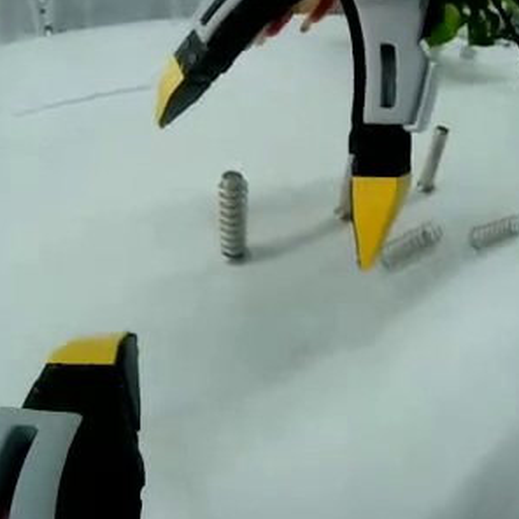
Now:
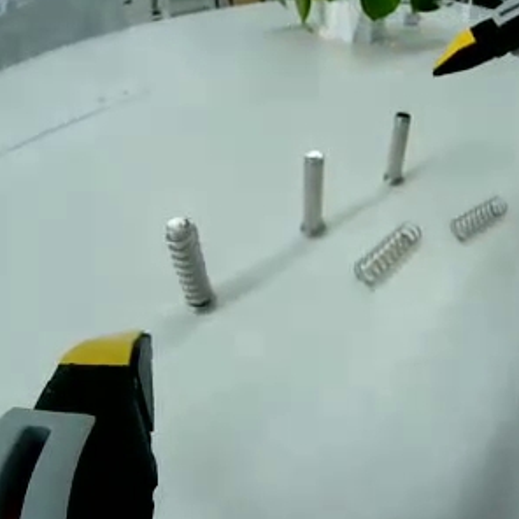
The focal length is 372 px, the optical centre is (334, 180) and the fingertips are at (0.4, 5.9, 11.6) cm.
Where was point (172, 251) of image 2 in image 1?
[222, 198]
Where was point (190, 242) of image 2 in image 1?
[240, 194]
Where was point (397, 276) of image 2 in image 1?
[414, 268]
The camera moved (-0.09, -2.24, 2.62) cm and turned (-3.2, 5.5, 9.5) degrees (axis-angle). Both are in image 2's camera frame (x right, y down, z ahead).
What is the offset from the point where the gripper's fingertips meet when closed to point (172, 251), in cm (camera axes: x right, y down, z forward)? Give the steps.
Match in image 1: (222, 198)
Lens distortion: too large to triangulate
Depth: about 16.0 cm
Right of the camera: about -7.6 cm
Down from the camera: about 3.3 cm
From the fingertips = (right, down, depth) - fingertips = (-7.6, 3.3, 16.0) - (0.4, 5.9, 11.6) = (-8.0, -2.6, 4.4) cm
Between the fingers? no
